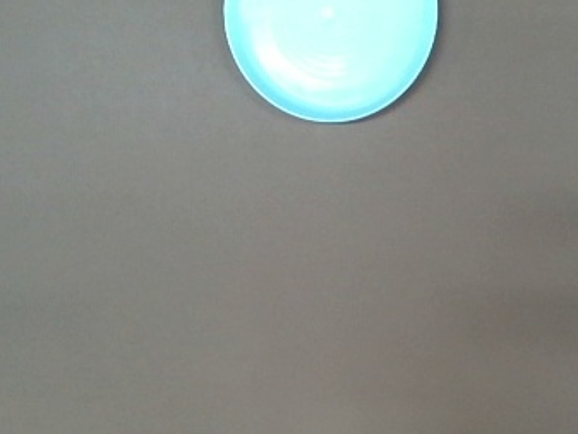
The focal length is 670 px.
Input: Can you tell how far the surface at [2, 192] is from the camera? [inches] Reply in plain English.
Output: The range from the camera to the surface at [2, 192] is 26.8 inches.
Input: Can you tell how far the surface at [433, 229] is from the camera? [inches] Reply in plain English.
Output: The range from the camera to the surface at [433, 229] is 23.8 inches.
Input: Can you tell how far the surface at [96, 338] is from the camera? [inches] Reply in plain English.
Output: The range from the camera to the surface at [96, 338] is 27.0 inches.
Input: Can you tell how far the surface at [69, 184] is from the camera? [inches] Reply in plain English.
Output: The range from the camera to the surface at [69, 184] is 26.3 inches.
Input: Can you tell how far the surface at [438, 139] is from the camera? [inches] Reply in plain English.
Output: The range from the camera to the surface at [438, 139] is 23.3 inches.
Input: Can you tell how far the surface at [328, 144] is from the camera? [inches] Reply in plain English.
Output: The range from the camera to the surface at [328, 144] is 24.1 inches.
